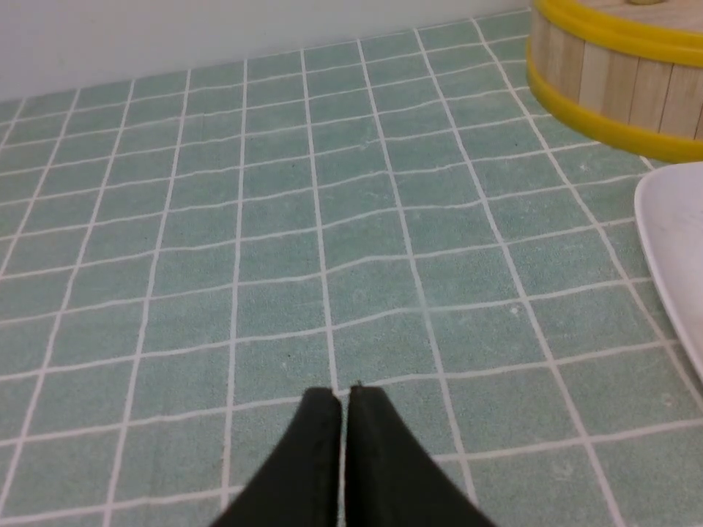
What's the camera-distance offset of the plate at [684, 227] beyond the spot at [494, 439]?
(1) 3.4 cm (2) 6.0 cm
(2) 6.0 cm
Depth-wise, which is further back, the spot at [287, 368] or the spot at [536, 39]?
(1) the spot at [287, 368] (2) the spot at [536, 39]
(2) the spot at [536, 39]
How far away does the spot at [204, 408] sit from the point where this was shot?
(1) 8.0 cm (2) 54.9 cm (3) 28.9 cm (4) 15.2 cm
(3) 28.9 cm
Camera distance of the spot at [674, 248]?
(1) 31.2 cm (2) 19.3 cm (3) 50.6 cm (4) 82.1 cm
(1) 31.2 cm
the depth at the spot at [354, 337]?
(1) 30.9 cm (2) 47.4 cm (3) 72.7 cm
(1) 30.9 cm
